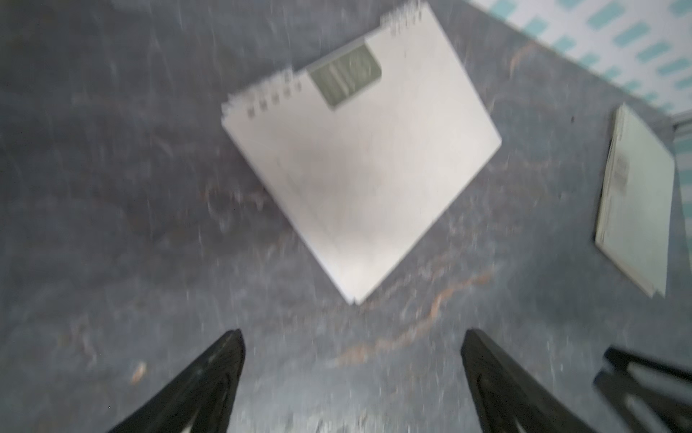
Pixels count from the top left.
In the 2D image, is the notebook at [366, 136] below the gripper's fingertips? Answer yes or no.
No.
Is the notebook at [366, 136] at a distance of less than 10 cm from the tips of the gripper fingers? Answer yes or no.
no
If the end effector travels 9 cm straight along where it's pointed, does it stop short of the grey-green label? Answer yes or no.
yes
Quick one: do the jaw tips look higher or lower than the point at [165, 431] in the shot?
The jaw tips are higher in the shot.
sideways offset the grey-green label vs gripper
0.7 cm to the left to line up with the grey-green label.
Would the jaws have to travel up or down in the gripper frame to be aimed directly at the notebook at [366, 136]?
In gripper coordinates, the vertical direction toward the notebook at [366, 136] is up.
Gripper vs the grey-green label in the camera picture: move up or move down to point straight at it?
It has to go up to point at the grey-green label.
